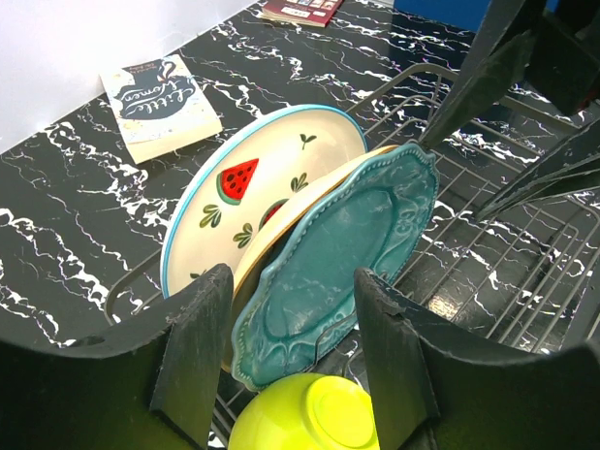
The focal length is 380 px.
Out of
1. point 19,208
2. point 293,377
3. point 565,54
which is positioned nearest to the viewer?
point 565,54

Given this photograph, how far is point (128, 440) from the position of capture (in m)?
0.065

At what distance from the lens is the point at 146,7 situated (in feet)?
1.977

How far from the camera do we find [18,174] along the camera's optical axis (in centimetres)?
51.1

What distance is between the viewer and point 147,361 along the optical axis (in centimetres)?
6.6

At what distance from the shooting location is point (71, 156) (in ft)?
1.722

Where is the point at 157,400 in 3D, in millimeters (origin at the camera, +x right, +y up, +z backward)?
(-27, -33, -71)

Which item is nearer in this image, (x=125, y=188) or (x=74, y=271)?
(x=74, y=271)

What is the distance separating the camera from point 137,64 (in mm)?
627

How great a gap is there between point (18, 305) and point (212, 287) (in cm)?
39.1

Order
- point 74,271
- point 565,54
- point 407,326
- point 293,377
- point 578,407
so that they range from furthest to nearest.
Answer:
point 74,271, point 293,377, point 565,54, point 407,326, point 578,407

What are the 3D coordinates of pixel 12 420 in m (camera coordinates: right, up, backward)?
(-0.031, -0.021, -0.039)

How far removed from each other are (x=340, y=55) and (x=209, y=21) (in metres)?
0.268

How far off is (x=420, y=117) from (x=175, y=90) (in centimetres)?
36.0

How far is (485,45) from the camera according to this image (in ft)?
0.647

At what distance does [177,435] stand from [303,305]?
0.623ft

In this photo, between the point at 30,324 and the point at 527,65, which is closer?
the point at 527,65

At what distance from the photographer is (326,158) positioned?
285mm

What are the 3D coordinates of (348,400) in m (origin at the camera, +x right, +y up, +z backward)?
(0.030, -0.110, -0.235)

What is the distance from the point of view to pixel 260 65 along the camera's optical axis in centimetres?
63.1

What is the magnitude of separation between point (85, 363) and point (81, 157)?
1.842ft

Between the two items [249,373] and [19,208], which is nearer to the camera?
[249,373]

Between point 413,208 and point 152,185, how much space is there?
1.127ft
